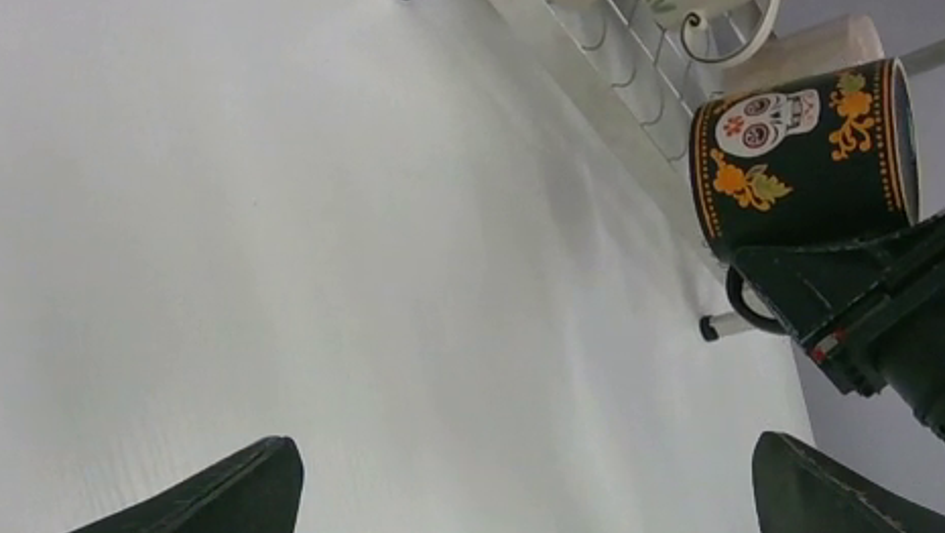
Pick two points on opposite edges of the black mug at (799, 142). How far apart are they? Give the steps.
Actual size: about 9.1 cm
Edges: (790, 83), (817, 243)
Apparent size = sqrt((817 - 790)^2 + (243 - 83)^2) = 162 px
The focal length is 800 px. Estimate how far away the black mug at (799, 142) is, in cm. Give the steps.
Distance from the camera = focal length * actual size / apparent size = 800 * 9.1 / 162 = 44.9 cm
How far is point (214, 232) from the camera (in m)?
0.370
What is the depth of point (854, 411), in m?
0.838
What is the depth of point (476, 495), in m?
0.460
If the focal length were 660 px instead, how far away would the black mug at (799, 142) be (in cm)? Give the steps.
Distance from the camera = focal length * actual size / apparent size = 660 * 9.1 / 162 = 37.1 cm
